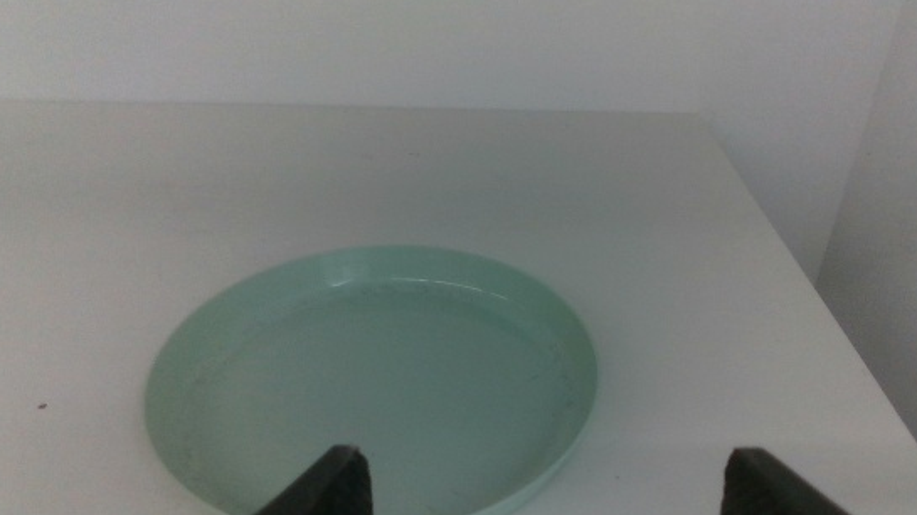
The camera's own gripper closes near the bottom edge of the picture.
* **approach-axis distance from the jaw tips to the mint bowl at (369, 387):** 20 centimeters.
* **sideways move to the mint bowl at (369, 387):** Left: 7 centimeters.
